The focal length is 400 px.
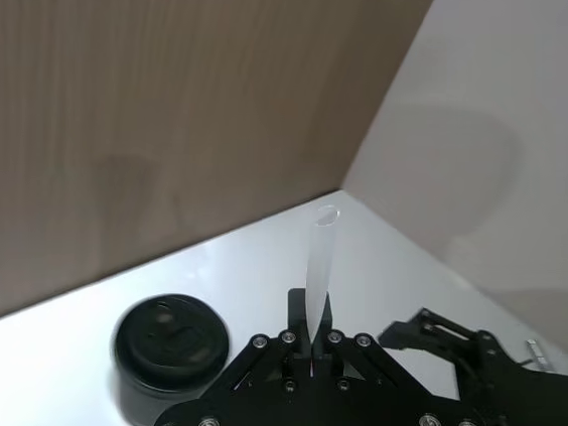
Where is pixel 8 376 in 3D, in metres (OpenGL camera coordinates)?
(-0.224, -0.133, -0.324)

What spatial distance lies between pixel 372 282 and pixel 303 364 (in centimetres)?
52.0

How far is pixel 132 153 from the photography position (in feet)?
1.281

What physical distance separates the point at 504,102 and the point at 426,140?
134 millimetres

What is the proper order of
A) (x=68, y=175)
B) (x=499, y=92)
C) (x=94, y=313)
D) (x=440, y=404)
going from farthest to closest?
1. (x=499, y=92)
2. (x=94, y=313)
3. (x=68, y=175)
4. (x=440, y=404)

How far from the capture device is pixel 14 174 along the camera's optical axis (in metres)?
0.313

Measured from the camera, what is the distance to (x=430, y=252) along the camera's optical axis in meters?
0.714

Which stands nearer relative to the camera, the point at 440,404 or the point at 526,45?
the point at 440,404

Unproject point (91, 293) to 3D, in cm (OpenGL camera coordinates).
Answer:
(-20.1, -8.4, -41.6)

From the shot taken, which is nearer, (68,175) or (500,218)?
(68,175)

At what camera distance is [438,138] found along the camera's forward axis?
654mm

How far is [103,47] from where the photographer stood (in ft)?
0.980

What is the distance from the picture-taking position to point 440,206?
0.678 meters

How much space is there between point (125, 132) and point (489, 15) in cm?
52.3

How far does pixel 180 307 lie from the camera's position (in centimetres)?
31.6

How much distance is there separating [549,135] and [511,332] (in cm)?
33.2

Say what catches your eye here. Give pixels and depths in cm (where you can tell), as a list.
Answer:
- straw (322, 263)
- cup (168, 350): 28.5 cm

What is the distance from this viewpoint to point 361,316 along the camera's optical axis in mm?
577
